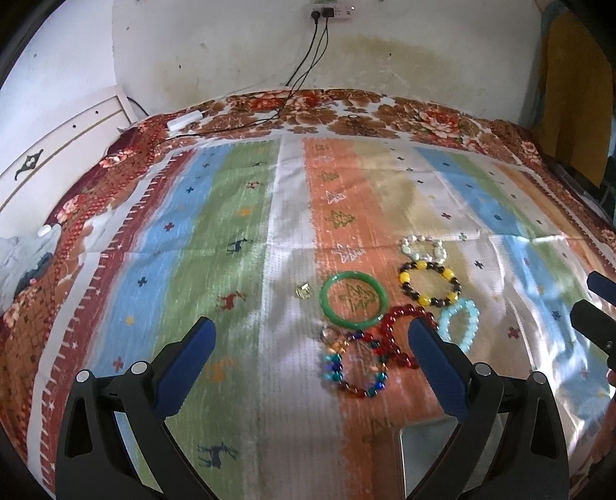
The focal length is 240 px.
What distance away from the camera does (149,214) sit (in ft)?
1.171

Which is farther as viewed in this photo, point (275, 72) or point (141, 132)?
point (275, 72)

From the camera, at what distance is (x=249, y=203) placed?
1.219ft

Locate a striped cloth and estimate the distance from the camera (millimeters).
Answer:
(239, 215), 349 millimeters

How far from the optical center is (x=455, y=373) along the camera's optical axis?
63mm

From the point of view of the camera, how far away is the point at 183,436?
134mm

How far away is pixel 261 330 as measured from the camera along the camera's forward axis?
8.65 inches

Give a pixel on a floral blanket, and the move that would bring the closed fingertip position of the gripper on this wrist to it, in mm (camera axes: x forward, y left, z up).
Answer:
(385, 115), offset (602, -269, 546)

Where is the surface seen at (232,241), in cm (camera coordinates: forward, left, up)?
(30.6, 10.7, 1.7)

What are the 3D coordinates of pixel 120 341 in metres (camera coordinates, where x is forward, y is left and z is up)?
(0.192, 0.221, -0.101)

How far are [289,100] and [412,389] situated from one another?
3.077 feet

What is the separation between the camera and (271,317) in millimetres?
232

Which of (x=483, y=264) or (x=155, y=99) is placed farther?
(x=155, y=99)

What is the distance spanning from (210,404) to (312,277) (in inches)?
6.92

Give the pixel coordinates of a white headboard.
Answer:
(65,139)

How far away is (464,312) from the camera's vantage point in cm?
23.2

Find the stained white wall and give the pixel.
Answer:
(404, 50)

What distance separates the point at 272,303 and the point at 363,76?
957 millimetres

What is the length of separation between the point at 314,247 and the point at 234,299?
0.121 metres

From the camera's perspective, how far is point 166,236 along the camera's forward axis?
12.37 inches

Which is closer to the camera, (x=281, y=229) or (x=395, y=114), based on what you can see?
(x=281, y=229)
